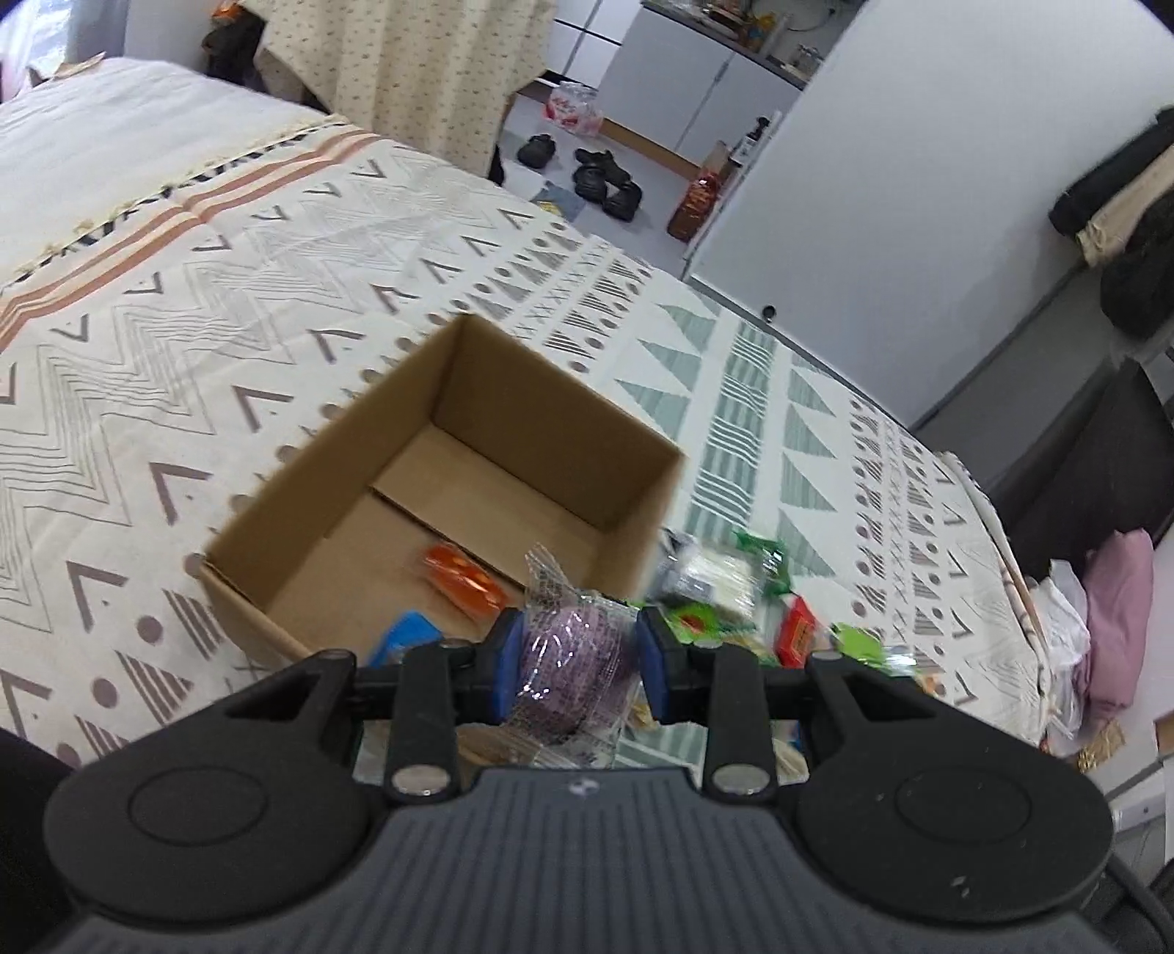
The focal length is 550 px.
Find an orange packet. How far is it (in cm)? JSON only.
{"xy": [461, 579], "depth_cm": 27.7}
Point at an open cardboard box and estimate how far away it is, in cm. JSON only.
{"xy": [513, 410], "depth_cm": 31.2}
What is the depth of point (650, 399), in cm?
47.5
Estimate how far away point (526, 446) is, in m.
0.327
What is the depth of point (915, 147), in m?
1.029
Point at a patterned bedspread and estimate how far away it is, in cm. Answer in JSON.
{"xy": [219, 330], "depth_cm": 32.4}
